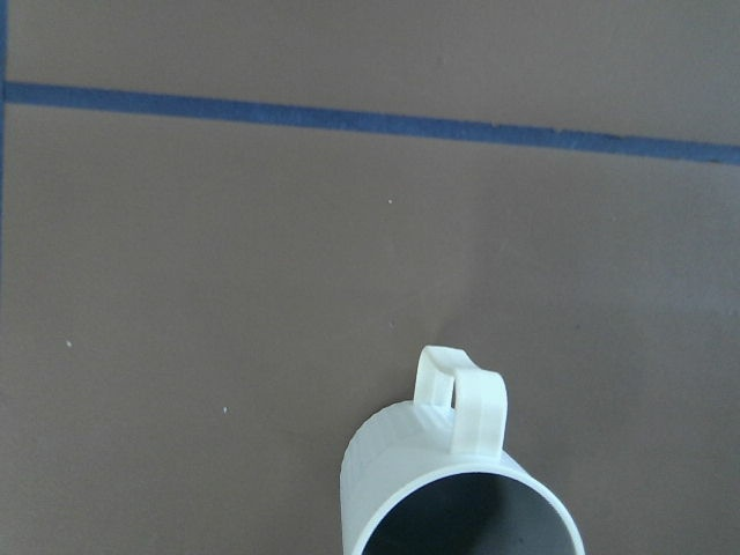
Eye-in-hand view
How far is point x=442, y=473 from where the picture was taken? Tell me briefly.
The range from the camera to point x=442, y=473 is 20.0 centimeters.

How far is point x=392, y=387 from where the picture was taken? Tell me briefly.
The range from the camera to point x=392, y=387 is 28.9 centimeters.

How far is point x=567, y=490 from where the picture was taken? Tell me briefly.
The range from the camera to point x=567, y=490 is 29.8 centimeters.

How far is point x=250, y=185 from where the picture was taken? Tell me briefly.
The range from the camera to point x=250, y=185 is 28.6 centimeters.

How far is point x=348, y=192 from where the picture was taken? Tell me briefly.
The range from the camera to point x=348, y=192 is 29.0 centimeters.

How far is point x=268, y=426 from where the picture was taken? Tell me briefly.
The range from the camera to point x=268, y=426 is 28.3 centimeters.

